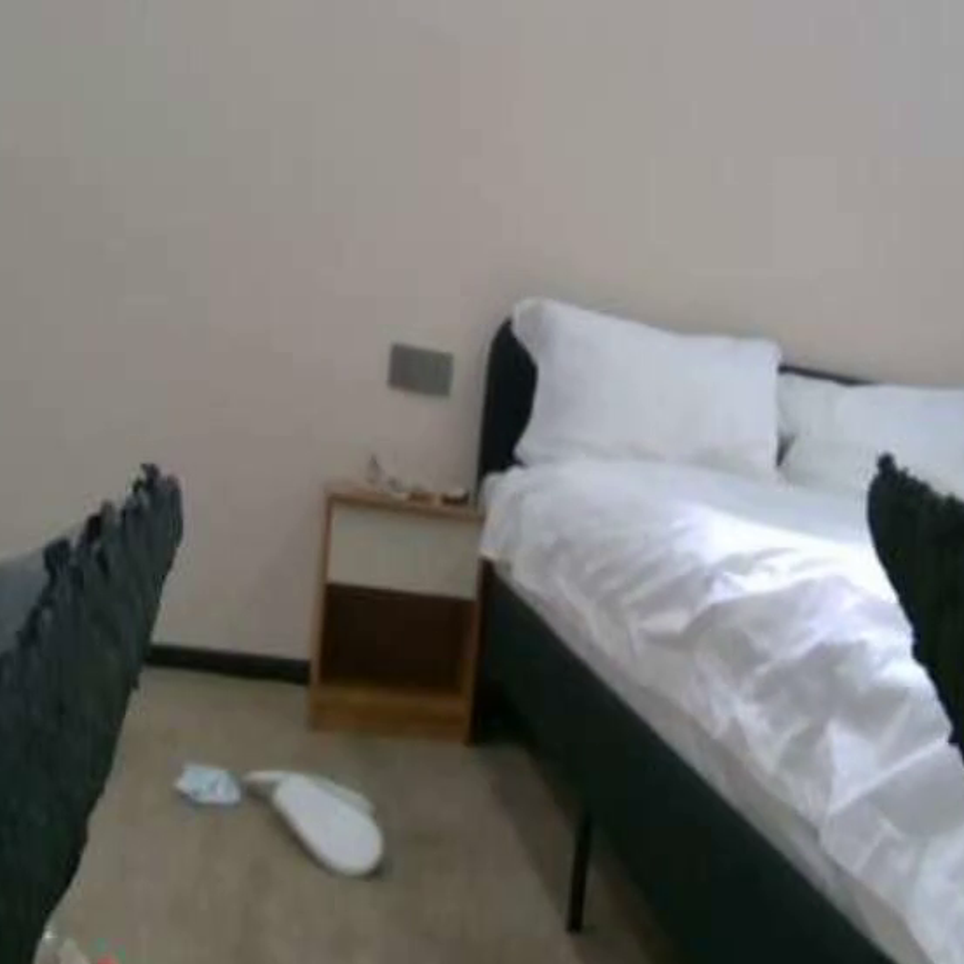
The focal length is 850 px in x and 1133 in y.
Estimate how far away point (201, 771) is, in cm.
166.6
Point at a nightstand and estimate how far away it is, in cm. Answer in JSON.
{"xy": [393, 659], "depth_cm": 212.1}
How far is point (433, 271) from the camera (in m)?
2.288
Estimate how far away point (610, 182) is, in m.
2.331
